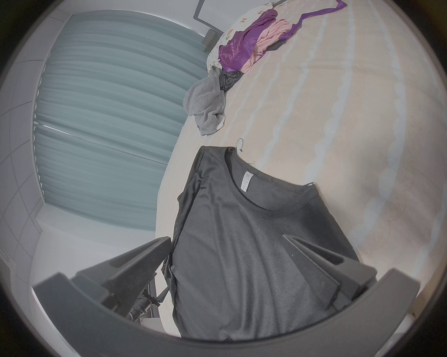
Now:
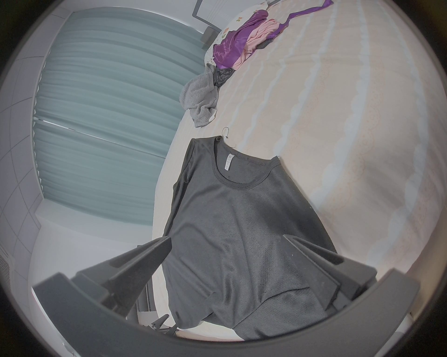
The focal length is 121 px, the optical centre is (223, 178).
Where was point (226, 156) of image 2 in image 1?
[242, 173]
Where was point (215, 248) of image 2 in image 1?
[233, 278]
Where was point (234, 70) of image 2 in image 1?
[242, 73]
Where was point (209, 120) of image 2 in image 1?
[217, 128]
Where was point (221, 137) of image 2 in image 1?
[234, 149]
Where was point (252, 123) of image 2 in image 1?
[275, 137]
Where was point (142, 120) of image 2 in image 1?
[143, 126]
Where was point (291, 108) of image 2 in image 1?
[324, 123]
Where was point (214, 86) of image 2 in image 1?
[220, 91]
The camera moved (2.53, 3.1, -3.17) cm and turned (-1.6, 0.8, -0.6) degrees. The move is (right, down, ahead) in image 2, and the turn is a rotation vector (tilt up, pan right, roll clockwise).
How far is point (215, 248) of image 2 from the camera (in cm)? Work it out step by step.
In image 1: (233, 278)
Lens distortion: too large to triangulate
Depth ≈ 19.4 cm
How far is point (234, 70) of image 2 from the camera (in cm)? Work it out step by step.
In image 1: (242, 73)
Lens distortion: too large to triangulate
Depth ≈ 34.9 cm
